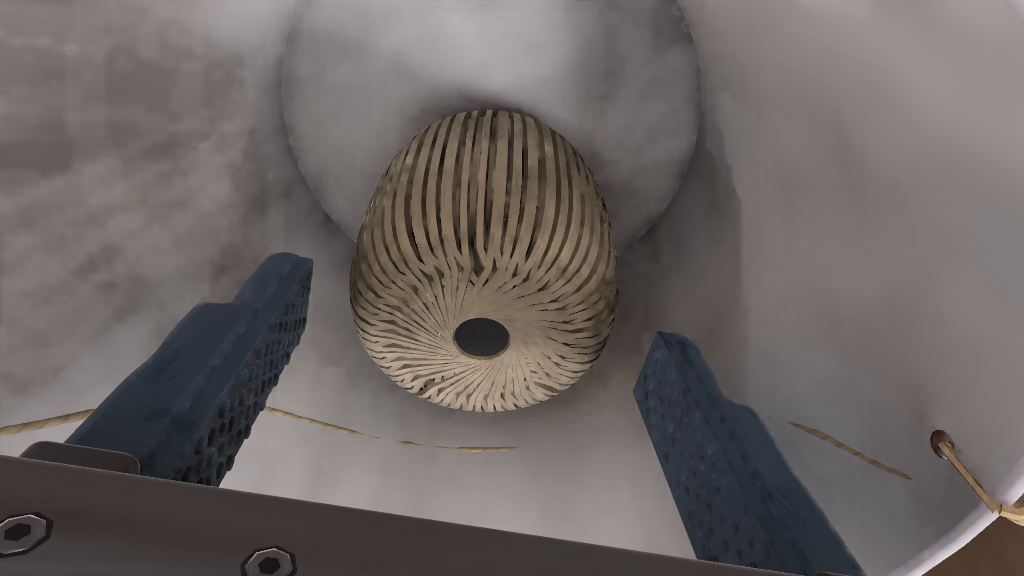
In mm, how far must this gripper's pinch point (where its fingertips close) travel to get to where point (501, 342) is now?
7

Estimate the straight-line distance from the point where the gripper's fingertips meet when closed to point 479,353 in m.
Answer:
0.010

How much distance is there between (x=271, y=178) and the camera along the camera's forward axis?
0.616 ft

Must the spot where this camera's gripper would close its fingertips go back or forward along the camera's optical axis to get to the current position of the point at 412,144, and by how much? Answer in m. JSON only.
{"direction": "forward", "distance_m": 0.020}

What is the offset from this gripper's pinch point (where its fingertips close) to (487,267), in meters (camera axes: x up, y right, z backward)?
(0.015, 0.001, 0.012)

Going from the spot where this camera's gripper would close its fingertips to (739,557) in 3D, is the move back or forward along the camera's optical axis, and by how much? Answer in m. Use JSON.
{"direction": "back", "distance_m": 0.053}

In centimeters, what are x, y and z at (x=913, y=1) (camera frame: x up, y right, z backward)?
(3.1, 4.4, -6.5)

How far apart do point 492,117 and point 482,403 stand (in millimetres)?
83

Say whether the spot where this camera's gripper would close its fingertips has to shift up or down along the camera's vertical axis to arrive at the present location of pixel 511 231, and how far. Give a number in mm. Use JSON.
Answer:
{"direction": "up", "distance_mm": 23}

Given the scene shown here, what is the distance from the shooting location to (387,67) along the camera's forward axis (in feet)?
0.598

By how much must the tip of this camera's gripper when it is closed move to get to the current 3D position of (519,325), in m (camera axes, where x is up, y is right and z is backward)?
(0.001, 0.009, 0.001)

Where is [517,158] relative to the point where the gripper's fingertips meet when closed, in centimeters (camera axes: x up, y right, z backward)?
(4.4, 0.9, -0.1)

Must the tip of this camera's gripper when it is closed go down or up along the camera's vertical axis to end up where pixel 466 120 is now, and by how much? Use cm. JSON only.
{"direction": "up", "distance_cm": 6.0}

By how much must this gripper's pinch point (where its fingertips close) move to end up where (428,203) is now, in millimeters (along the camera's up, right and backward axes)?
(30, -13, 10)

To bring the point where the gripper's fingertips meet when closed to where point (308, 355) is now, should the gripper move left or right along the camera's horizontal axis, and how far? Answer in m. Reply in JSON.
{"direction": "left", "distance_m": 0.056}

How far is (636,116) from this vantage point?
19.1 centimetres

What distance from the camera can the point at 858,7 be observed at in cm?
7.9

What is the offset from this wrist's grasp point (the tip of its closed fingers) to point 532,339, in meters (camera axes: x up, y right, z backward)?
(-0.003, 0.012, -0.002)

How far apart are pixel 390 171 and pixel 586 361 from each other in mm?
76

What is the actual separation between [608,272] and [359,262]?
0.063 metres
